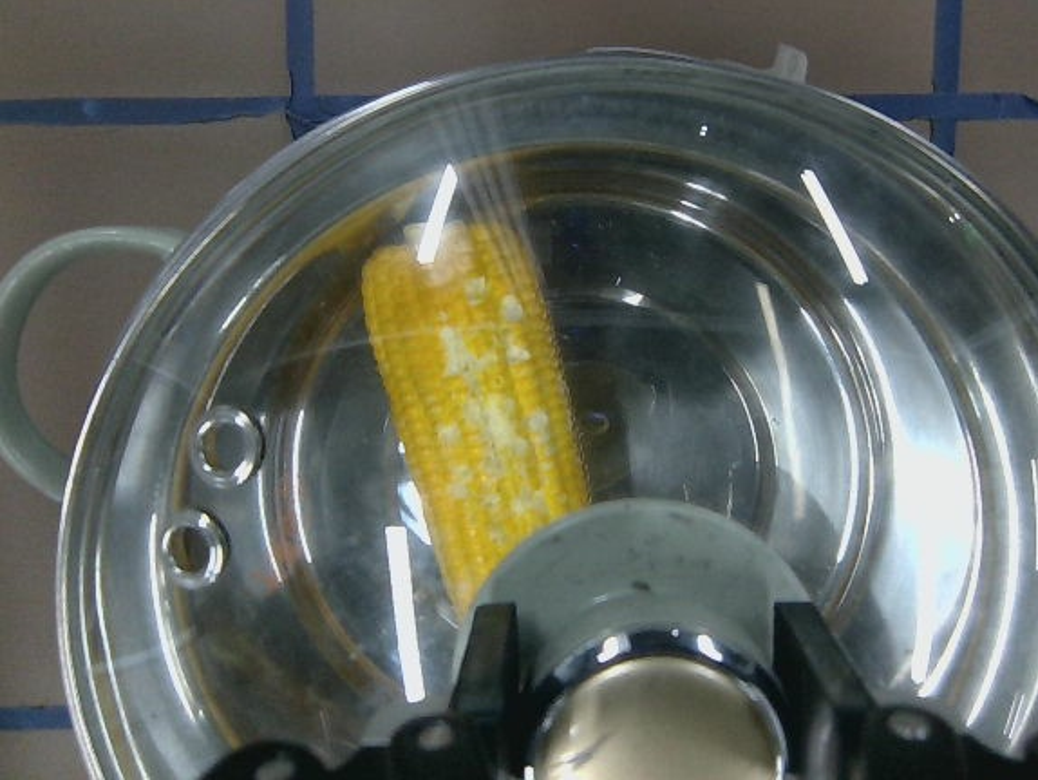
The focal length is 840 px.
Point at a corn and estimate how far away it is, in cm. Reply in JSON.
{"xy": [474, 409], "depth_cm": 23.4}
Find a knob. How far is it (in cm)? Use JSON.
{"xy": [642, 708], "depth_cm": 12.6}
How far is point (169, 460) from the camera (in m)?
0.198
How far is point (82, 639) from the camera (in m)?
0.187
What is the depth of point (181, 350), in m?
0.191
